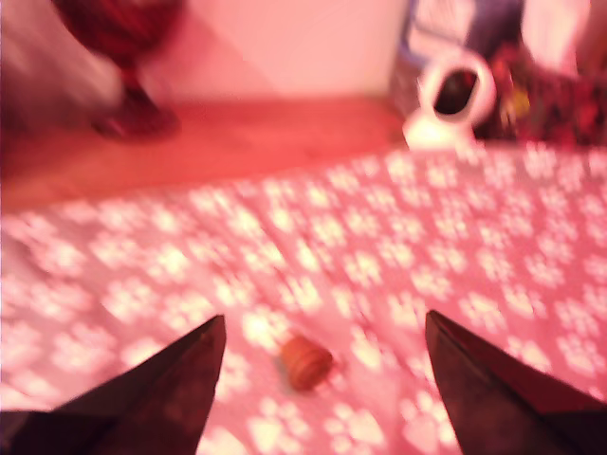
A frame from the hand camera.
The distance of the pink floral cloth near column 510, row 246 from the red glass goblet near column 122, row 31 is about 42.0 centimeters.
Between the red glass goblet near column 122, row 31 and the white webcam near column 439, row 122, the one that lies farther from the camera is the white webcam.
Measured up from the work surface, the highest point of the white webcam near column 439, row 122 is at 11.4 centimeters.
